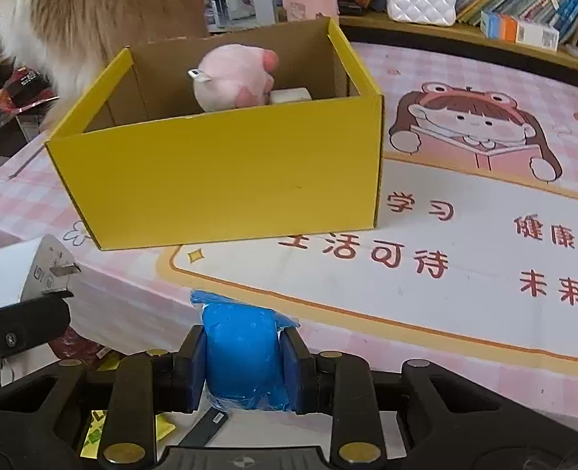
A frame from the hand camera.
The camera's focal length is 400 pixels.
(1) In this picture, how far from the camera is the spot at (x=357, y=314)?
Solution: Around 26.8 centimetres.
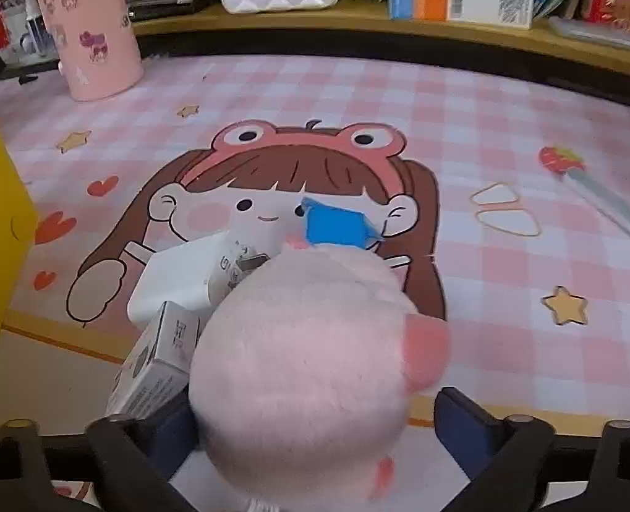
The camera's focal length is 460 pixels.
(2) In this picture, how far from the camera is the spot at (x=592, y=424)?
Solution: Around 16.4 centimetres.
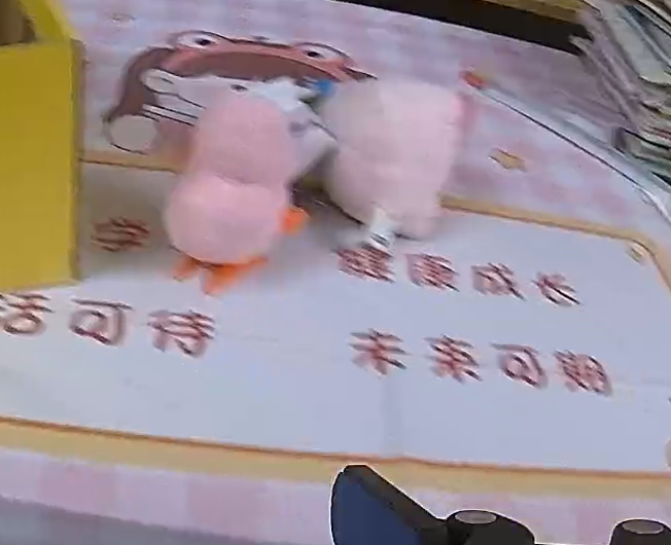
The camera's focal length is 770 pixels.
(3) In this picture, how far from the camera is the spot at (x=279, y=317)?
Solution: Around 34.8 centimetres.
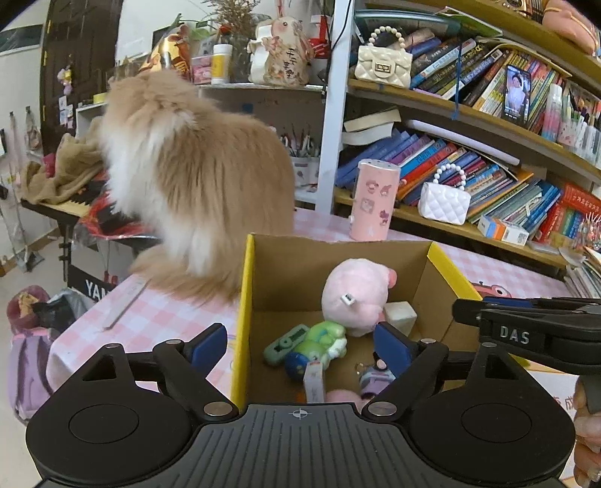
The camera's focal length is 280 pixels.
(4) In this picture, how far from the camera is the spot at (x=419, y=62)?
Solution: Around 48.9 centimetres.
